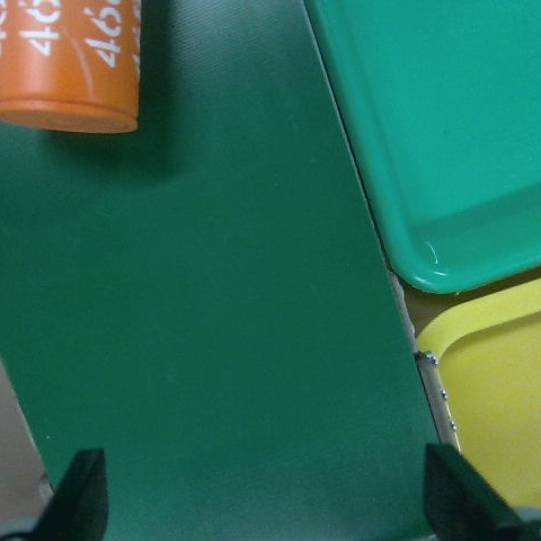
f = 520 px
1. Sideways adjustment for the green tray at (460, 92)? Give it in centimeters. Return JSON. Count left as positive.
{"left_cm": -10.1}
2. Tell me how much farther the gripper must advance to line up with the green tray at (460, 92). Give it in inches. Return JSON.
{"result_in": 4.2}
